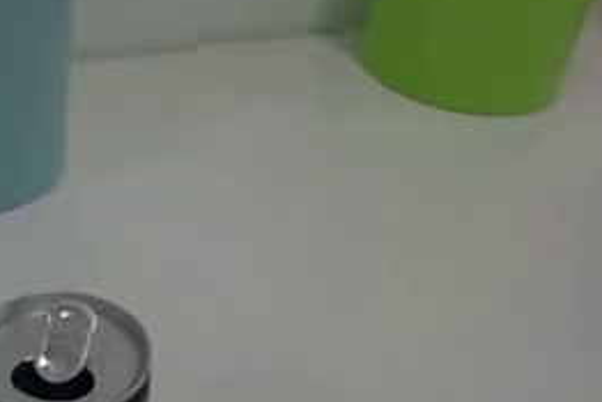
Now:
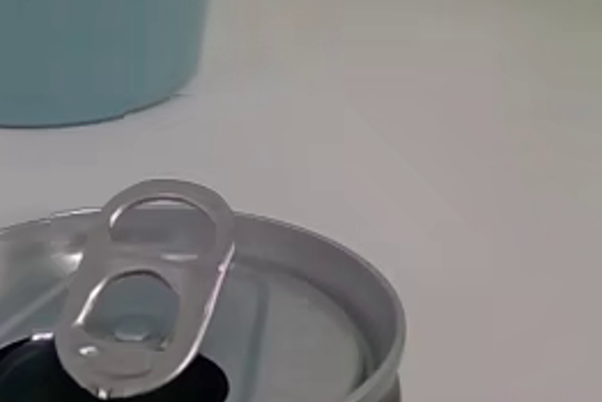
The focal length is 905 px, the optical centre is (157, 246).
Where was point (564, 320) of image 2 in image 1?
[276, 308]
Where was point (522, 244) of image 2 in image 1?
[261, 266]
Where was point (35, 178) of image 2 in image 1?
out of view
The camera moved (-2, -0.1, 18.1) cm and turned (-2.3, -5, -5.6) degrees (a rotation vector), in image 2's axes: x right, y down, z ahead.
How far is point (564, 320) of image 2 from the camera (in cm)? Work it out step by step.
Same point in image 1: (276, 308)
Lens distortion: small
Corrected for the turn = (276, 308) rotated by (2.3, 5, 5.6) degrees = (352, 288)
Shift in x = 352 − 564 = -212 px
Pixels from centre = 352 − 157 = 195 px
Depth = (focal length × move right − pixels from centre × move ahead) / shift = (905 × (-2) − 195 × 18.1) / (-212) = (-1810 − 3529.5) / (-212) = -5339.5 / (-212) = 25.2 cm
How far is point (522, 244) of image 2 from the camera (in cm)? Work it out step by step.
Same point in image 1: (261, 266)
Lens distortion: small
Corrected for the turn = (261, 266) rotated by (2.3, 5, 5.6) degrees = (341, 244)
Shift in x = 341 − 522 = -181 px
Pixels from centre = 341 − 157 = 184 px
Depth = (focal length × move right − pixels from centre × move ahead) / shift = (905 × (-2) − 184 × 18.1) / (-181) = (-1810 − 3330.4) / (-181) = -5140.4 / (-181) = 28.4 cm
